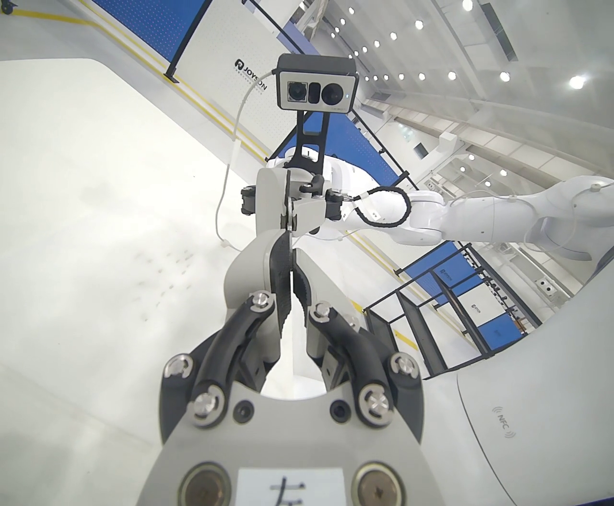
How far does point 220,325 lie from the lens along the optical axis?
0.987 ft

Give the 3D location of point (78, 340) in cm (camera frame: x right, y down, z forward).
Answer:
(-18.8, 7.5, 18.4)

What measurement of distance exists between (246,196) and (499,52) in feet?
20.02

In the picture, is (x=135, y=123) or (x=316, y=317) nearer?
(x=316, y=317)

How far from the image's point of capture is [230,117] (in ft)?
8.64

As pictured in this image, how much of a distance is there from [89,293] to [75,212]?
0.10 metres

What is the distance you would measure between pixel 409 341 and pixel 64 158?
10.035ft

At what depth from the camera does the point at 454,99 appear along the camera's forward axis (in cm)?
493.2

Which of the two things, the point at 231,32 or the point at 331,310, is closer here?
the point at 331,310

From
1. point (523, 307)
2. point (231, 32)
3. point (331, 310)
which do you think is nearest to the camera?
point (331, 310)

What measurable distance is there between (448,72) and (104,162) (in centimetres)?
669.3

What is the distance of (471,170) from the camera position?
4.84 metres

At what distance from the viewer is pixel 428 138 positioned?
4984mm

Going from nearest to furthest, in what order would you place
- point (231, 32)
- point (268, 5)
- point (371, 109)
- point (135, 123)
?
point (135, 123) < point (231, 32) < point (268, 5) < point (371, 109)

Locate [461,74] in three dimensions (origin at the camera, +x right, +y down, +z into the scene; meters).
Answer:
(3.372, -3.703, 4.434)

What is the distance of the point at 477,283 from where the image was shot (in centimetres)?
369.8

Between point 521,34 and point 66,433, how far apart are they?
5966 mm

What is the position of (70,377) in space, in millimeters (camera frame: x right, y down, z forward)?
(-180, 98, 166)

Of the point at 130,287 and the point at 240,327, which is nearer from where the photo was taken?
the point at 240,327

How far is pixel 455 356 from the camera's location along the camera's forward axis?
3.44 m

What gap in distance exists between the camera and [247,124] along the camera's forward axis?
105.59 inches

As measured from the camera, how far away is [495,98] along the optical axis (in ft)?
14.20

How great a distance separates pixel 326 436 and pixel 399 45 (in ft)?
24.07
